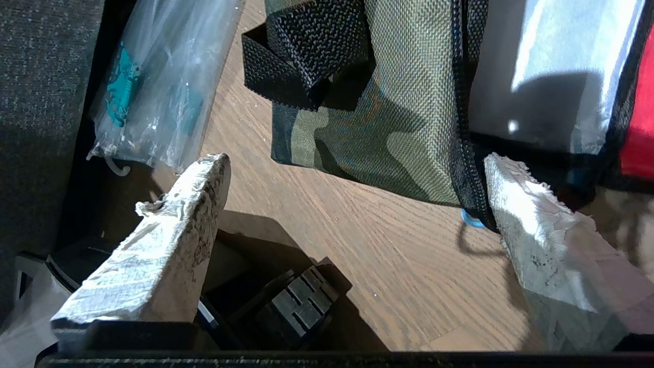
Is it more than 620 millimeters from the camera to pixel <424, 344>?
Nope.

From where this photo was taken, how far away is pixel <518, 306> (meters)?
0.355 meters.

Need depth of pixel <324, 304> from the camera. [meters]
0.381 meters.

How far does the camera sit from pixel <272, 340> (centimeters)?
33.5 centimeters.

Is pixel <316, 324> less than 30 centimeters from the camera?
Nope.

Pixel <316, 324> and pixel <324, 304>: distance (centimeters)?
2.5 centimeters.

